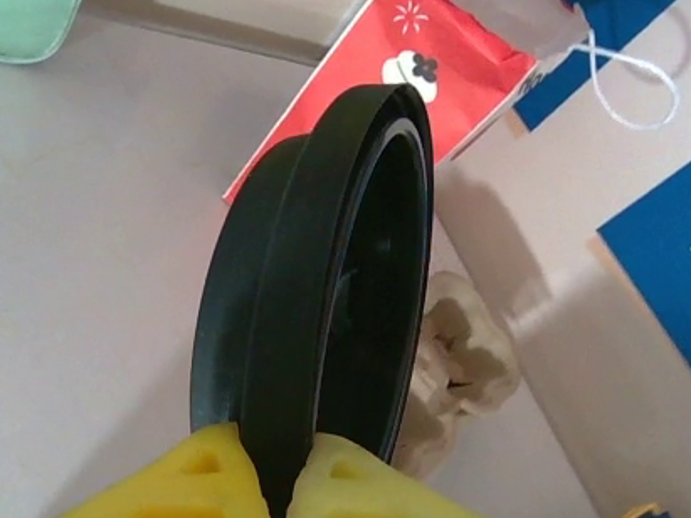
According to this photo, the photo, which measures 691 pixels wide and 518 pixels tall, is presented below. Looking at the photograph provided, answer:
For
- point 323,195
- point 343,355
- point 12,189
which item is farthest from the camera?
point 12,189

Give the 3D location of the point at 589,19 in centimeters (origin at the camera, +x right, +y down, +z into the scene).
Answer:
(23.3, -23.1, 65.6)

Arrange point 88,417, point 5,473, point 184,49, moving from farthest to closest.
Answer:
point 184,49 > point 88,417 > point 5,473

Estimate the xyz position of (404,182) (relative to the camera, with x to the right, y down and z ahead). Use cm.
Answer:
(1.4, -1.9, 16.6)

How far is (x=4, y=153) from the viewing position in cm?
46.2

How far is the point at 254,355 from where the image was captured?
0.088 metres

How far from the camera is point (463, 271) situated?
0.724 m

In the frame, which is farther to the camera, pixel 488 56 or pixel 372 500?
pixel 488 56

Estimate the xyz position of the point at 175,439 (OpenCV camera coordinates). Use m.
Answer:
(-0.110, 0.116, 0.419)

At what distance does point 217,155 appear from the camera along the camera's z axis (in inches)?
23.66

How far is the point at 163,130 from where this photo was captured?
0.579m

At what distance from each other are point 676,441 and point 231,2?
2.111 feet

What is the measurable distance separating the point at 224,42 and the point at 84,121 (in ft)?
0.945

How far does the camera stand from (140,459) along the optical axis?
0.397 meters

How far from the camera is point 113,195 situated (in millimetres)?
502

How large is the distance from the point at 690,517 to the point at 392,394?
20.41 inches

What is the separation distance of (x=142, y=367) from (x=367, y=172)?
363 mm

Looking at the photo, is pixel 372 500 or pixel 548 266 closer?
pixel 372 500

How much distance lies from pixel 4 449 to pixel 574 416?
0.520 metres

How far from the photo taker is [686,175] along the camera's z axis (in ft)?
1.949

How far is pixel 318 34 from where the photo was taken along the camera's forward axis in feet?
2.849

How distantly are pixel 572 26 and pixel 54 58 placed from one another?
0.428m

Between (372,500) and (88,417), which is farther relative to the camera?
(88,417)
